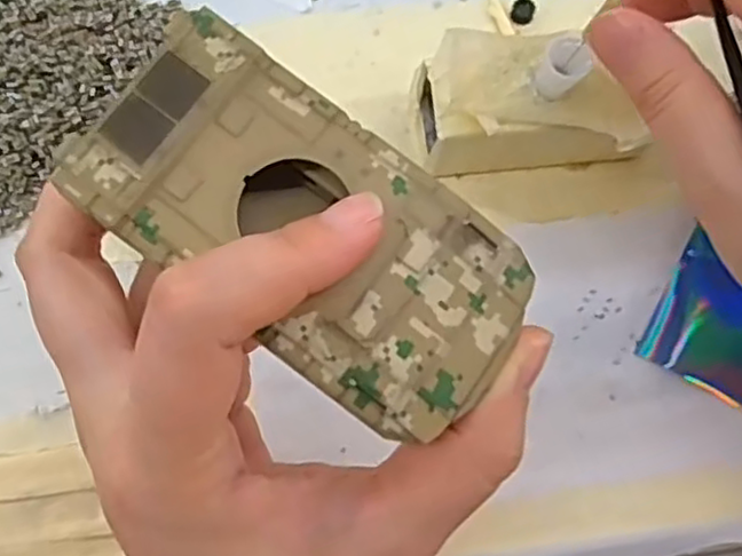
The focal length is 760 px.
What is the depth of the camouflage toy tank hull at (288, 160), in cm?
16.8
